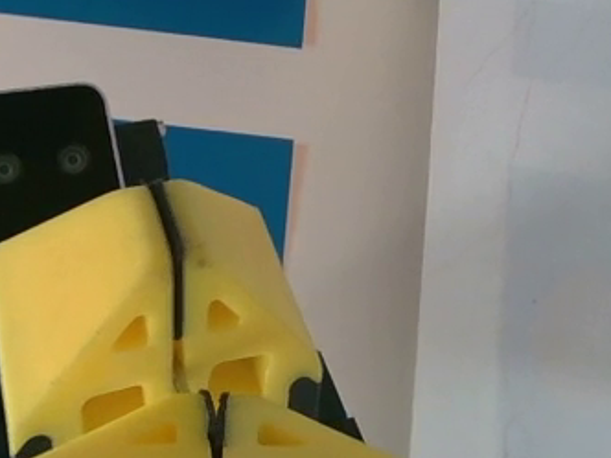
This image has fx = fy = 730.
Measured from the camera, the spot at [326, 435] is 8 cm away.
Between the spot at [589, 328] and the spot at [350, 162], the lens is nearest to the spot at [589, 328].
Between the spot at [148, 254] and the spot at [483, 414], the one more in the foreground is the spot at [148, 254].
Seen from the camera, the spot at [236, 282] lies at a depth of 10 cm.
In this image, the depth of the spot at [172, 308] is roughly 10 cm.
